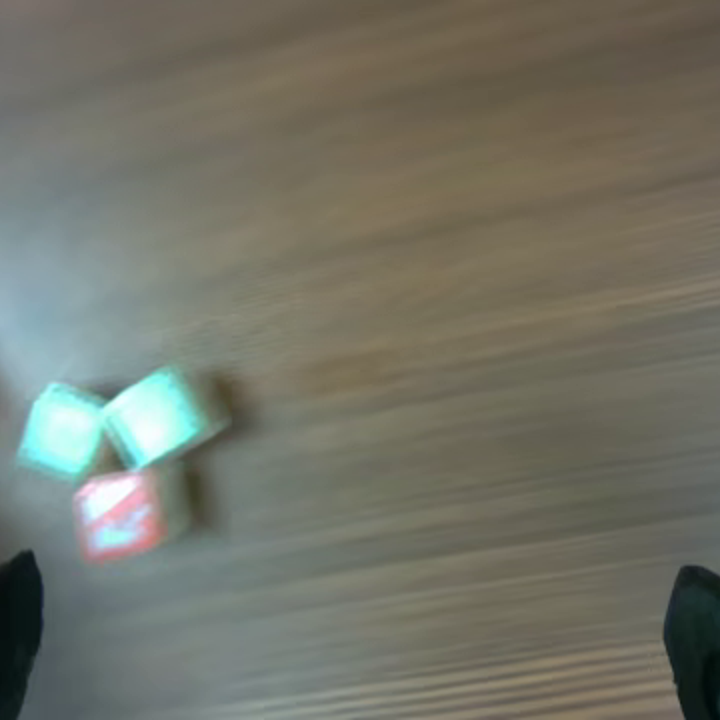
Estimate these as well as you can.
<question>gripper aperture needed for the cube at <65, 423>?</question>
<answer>about 31mm</answer>
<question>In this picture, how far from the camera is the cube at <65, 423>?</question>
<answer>about 258mm</answer>
